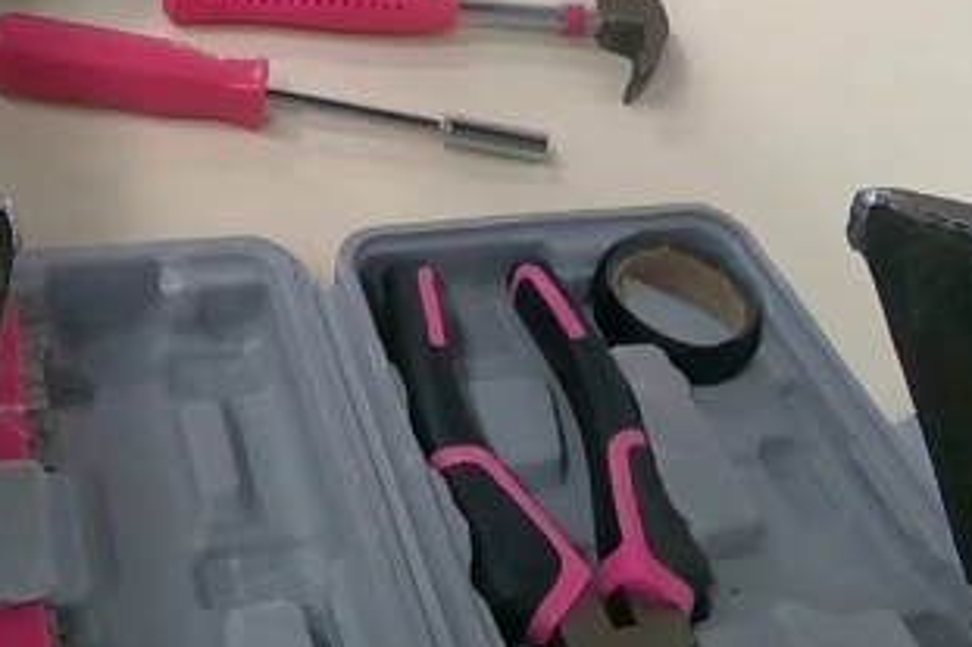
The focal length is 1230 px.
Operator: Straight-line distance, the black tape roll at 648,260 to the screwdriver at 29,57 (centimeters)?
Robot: Approximately 18.6cm.
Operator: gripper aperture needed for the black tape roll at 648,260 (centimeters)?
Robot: Approximately 4.3cm.
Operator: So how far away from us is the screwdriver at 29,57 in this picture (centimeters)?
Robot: Approximately 36.0cm.
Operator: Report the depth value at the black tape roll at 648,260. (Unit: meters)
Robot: Approximately 0.326m.
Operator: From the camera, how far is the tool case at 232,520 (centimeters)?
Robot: Approximately 25.0cm.
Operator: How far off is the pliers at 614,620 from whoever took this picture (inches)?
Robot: Approximately 9.6in.
